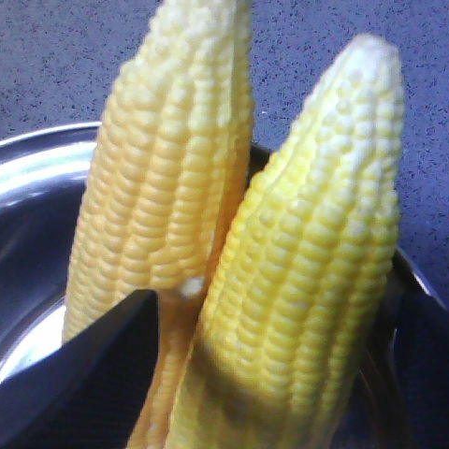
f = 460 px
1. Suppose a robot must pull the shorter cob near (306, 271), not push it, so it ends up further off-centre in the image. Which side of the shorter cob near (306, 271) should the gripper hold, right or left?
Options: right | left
right
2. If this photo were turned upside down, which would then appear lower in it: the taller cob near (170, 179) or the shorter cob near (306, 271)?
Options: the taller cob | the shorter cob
the taller cob
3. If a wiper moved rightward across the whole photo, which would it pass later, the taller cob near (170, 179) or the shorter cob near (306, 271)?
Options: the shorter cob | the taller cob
the shorter cob
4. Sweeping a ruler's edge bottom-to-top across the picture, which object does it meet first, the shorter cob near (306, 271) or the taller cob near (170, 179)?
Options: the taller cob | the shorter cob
the shorter cob
